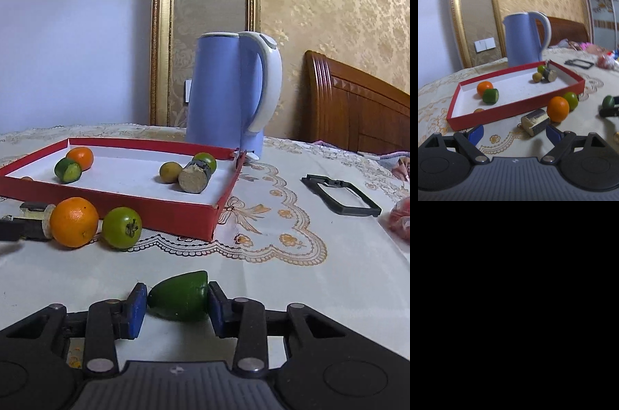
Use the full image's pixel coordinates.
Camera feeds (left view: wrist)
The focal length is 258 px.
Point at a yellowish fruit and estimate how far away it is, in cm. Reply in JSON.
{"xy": [170, 172], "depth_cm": 32.1}
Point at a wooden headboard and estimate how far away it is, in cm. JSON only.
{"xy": [368, 109], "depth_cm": 84.2}
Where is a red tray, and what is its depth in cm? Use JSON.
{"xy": [179, 219], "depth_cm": 22.2}
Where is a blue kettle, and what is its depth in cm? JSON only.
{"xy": [230, 92], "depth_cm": 37.0}
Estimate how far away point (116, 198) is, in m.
0.23
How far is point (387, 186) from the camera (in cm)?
39.7
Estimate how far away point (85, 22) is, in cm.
76.4
